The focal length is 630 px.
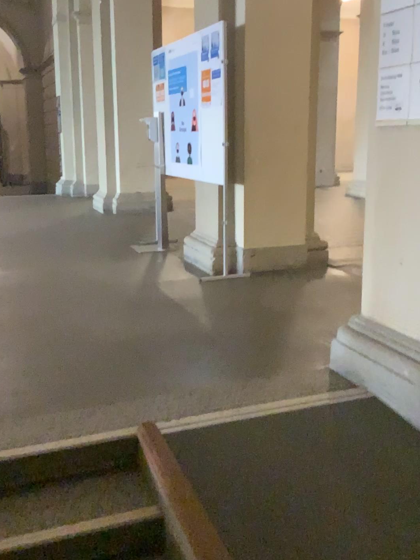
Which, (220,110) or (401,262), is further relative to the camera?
(220,110)

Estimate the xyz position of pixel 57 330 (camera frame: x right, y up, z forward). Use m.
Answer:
(-0.89, -0.29, 3.70)

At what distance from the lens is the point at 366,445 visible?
7.89 ft

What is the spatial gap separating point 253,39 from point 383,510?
3.66 metres

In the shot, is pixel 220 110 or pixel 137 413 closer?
pixel 137 413

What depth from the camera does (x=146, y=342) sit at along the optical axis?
11.5 feet

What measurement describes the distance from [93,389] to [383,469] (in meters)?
1.29

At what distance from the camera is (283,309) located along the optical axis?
4.13 metres

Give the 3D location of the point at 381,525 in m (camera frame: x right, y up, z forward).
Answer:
(0.52, -0.75, 1.98)

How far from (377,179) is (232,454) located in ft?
4.31

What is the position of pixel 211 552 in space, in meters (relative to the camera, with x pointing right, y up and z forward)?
(0.01, -0.74, 1.76)

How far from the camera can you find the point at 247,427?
8.19 ft

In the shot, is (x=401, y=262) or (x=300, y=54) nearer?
(x=401, y=262)

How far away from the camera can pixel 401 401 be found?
8.38 feet

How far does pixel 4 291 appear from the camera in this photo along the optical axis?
4519 mm

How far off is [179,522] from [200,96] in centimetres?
350

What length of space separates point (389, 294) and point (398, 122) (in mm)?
731

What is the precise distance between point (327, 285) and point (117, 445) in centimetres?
264

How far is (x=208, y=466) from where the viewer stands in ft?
7.36

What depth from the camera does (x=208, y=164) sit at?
4.79 meters

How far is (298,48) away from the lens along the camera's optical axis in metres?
4.83
